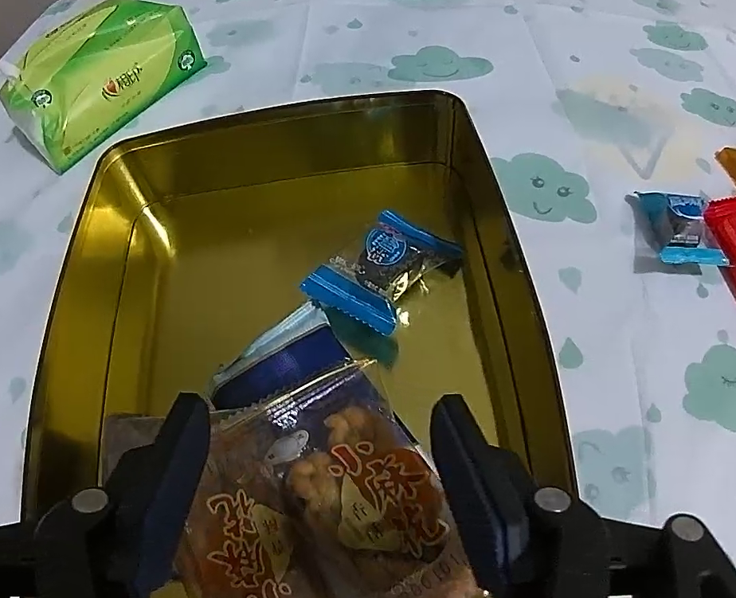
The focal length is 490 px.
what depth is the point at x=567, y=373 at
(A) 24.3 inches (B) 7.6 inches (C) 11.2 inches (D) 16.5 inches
(B) 7.6 inches
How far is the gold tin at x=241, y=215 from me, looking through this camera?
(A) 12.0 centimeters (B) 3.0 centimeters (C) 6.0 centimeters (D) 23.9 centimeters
(D) 23.9 centimeters
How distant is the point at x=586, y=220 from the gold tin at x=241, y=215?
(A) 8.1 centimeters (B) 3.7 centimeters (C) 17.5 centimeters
(C) 17.5 centimeters
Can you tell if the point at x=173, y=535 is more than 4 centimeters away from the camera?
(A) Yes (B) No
(A) Yes
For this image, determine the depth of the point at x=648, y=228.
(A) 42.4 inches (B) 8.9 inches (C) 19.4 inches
(B) 8.9 inches
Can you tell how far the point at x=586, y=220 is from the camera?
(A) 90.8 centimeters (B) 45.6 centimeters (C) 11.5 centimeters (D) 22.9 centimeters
(D) 22.9 centimeters
